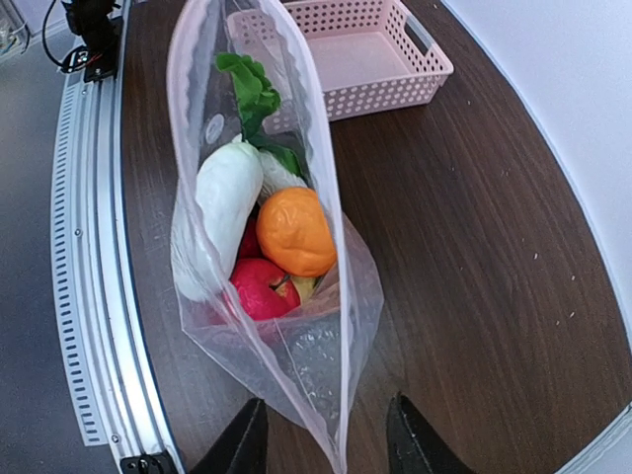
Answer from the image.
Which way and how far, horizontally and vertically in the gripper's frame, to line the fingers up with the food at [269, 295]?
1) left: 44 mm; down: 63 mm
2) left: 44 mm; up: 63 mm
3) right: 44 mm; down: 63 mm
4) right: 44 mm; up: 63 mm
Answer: 1) left: 44 mm; down: 63 mm
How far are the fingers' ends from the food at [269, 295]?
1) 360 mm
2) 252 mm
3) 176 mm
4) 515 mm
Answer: 3) 176 mm
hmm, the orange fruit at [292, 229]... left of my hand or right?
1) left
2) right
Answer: 1) left
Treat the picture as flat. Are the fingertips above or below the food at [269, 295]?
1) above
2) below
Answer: 2) below
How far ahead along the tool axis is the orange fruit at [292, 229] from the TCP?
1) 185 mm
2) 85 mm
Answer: 1) 185 mm
